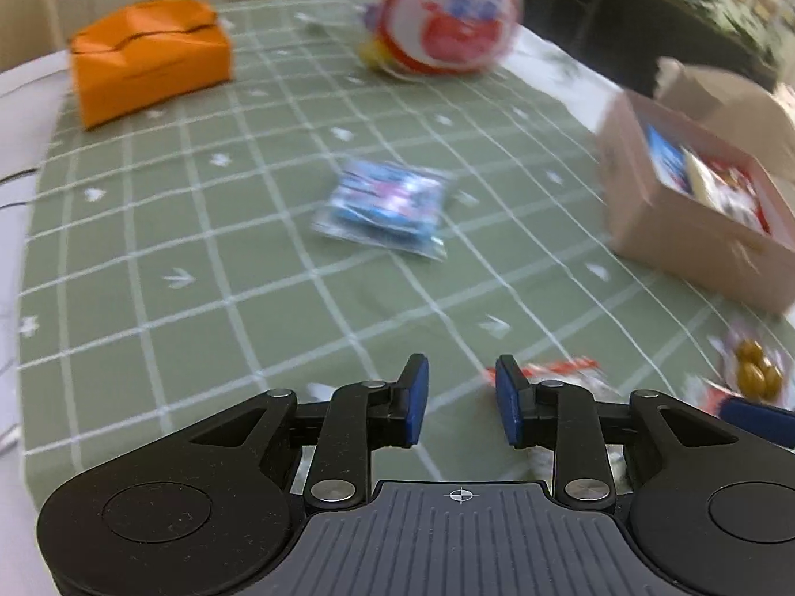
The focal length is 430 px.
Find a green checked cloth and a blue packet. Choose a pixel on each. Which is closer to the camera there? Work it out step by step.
Green checked cloth: at (181, 284), depth ≈ 19.5 cm
Blue packet: at (379, 204), depth ≈ 25.8 cm
Compare the depths: 19.5 < 25.8
Answer: green checked cloth
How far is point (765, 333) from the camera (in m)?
0.30
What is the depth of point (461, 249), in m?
0.27
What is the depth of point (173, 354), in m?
0.17
